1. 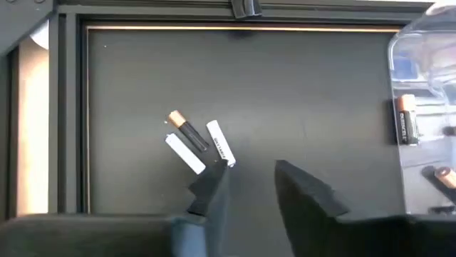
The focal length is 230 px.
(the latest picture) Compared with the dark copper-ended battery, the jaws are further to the left in the image.
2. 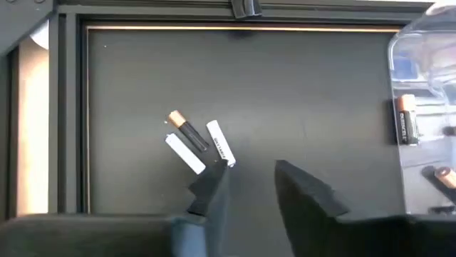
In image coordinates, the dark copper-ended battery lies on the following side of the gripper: right.
